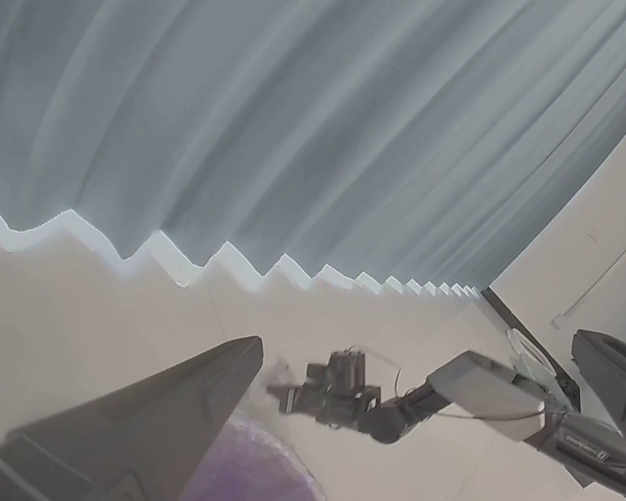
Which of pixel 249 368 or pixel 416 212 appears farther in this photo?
pixel 416 212

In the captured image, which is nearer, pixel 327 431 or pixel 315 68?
pixel 315 68

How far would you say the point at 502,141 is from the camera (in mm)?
963

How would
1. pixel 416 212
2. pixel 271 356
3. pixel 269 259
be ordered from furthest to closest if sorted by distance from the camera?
pixel 416 212 → pixel 269 259 → pixel 271 356

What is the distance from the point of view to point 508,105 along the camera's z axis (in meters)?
0.831

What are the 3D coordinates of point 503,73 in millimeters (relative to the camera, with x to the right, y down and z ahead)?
(491, -463, 686)

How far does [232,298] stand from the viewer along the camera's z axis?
83.0cm

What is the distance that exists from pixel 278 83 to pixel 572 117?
4.240 ft

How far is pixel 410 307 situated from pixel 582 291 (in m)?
1.554

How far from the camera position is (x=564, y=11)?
569 mm

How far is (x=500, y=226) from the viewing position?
1.535 meters

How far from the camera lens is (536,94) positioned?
32.64 inches

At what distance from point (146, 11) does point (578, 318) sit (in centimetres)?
277.6

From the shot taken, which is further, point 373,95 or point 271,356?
point 271,356

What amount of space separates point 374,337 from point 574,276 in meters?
1.861

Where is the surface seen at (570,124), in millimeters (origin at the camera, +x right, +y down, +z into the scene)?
(1129, -530, 1090)

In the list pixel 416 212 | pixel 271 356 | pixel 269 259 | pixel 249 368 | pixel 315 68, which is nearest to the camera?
pixel 249 368

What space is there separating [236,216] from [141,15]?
423 millimetres

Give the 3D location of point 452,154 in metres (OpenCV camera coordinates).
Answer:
(0.419, -0.285, 0.911)

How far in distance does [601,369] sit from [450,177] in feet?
3.465

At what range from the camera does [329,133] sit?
2.336 feet

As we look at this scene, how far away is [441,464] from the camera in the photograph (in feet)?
2.577

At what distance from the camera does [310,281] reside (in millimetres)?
1103
